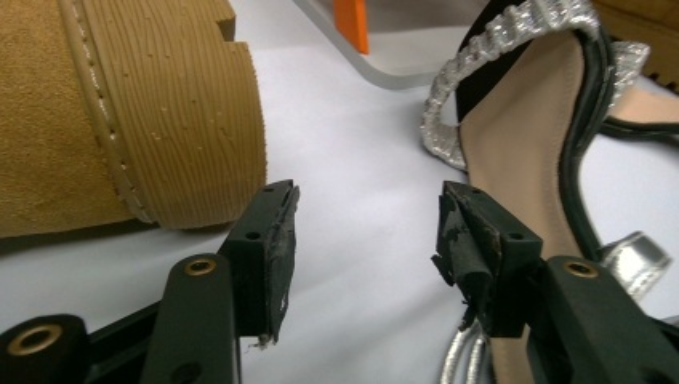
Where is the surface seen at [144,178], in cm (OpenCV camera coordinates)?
(-5.7, -0.4, 10.1)

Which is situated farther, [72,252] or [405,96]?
[405,96]

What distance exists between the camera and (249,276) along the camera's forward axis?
73mm

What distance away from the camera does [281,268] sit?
8.1 cm

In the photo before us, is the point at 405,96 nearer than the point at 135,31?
No

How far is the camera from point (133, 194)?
105 millimetres

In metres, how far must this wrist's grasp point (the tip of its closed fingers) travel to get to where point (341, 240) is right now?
0.055

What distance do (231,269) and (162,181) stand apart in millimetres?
49

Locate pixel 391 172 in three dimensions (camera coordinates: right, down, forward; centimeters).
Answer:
(3.0, -1.2, 20.2)

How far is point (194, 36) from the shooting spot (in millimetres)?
99

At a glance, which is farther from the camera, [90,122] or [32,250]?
[32,250]

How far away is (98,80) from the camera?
9.2 centimetres

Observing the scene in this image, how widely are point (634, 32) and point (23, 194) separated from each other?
0.535 m

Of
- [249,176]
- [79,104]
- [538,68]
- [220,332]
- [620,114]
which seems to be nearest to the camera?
[220,332]

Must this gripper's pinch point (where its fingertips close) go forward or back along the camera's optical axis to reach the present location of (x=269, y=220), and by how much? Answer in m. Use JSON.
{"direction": "back", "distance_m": 0.033}

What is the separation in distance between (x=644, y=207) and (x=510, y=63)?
14.6cm

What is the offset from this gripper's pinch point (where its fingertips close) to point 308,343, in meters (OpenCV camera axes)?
(-0.022, 0.051, 0.020)

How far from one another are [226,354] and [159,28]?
0.300ft

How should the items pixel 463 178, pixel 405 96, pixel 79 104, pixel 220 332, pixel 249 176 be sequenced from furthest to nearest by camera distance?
pixel 405 96 > pixel 463 178 > pixel 249 176 > pixel 79 104 > pixel 220 332

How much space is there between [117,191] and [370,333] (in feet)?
0.345

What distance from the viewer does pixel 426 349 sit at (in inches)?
5.58

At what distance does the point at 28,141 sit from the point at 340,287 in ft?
0.379

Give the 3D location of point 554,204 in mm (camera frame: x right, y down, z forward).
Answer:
(93, 5, 149)

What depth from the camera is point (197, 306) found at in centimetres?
5.8

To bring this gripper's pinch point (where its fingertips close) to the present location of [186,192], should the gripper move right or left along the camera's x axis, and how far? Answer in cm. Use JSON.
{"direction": "left", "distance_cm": 5.8}

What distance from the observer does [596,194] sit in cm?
23.2

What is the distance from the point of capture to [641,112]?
0.941ft
